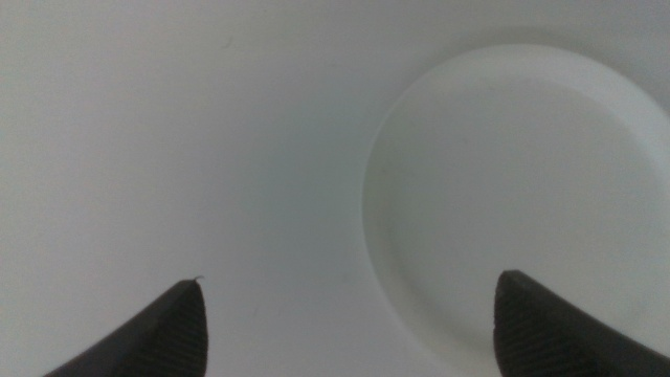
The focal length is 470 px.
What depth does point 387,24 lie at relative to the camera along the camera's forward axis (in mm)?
297

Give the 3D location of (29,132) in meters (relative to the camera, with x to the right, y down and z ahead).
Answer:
(-0.189, -0.036, 0.289)

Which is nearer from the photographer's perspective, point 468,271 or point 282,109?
point 468,271

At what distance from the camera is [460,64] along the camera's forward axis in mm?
287

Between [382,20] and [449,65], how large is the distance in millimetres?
51

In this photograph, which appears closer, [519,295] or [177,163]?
[519,295]

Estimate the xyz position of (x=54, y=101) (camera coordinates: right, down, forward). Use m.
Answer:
(-0.175, -0.055, 0.293)

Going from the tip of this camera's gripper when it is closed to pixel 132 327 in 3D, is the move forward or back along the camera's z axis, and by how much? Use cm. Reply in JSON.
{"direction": "back", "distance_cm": 2.8}

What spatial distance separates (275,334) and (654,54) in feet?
0.922

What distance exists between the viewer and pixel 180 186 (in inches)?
11.07

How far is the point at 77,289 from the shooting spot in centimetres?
27.1

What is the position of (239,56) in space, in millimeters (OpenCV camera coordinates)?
(-63, -84, 296)

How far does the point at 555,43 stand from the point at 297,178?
0.177 metres

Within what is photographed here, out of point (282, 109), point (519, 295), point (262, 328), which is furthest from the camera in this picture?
point (282, 109)

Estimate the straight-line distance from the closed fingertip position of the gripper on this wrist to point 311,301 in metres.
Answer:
0.153

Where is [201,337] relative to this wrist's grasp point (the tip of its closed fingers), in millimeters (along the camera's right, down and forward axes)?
(-37, 6, -6)

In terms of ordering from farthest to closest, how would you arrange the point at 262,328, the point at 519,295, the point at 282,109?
the point at 282,109, the point at 262,328, the point at 519,295

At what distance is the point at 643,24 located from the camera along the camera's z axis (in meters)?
0.293

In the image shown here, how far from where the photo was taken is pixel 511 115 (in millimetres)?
281

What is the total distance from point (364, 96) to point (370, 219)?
0.076 meters

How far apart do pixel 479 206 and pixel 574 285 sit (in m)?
0.066

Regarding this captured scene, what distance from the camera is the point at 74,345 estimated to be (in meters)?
0.265

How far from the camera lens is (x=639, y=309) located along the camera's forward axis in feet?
0.854

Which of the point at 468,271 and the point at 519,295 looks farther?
the point at 468,271

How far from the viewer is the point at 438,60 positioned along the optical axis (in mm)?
290

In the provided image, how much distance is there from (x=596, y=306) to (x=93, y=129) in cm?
30.8

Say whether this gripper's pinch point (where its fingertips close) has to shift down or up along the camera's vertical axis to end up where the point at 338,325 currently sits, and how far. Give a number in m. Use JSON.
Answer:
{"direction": "down", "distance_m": 0.046}
